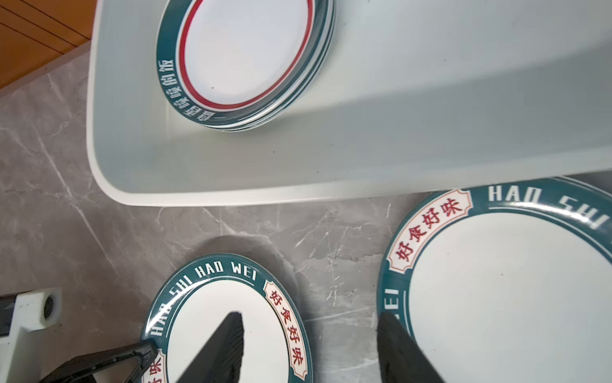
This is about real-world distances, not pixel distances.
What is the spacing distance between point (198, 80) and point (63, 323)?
35.2 cm

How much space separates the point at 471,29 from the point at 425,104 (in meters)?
0.067

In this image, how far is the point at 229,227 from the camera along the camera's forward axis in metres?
0.287

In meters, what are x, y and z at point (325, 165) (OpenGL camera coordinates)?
(0.018, 0.023, -0.249)

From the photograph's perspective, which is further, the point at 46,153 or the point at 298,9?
the point at 46,153

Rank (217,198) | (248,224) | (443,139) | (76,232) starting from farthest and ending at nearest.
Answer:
(76,232)
(248,224)
(443,139)
(217,198)

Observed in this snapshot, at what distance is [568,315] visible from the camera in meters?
0.181

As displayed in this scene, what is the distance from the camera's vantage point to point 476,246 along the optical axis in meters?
0.202

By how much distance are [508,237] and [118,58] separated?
380 mm

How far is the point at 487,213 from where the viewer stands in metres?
0.195

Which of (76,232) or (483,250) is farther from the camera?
(76,232)

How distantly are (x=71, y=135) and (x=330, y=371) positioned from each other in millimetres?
470

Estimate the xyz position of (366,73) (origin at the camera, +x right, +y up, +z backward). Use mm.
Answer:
(56, 102, -240)

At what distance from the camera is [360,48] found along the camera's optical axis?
24.4cm

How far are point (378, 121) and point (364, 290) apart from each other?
0.444 feet

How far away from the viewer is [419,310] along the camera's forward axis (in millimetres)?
213

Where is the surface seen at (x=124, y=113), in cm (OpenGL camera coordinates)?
(-18.3, 7.4, -27.0)

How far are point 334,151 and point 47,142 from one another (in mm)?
481

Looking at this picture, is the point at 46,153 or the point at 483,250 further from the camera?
the point at 46,153

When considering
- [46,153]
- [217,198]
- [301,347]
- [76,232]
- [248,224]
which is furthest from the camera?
[46,153]

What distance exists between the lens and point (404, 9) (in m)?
0.231

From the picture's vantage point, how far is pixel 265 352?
260 millimetres

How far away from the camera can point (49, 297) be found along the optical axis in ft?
0.866
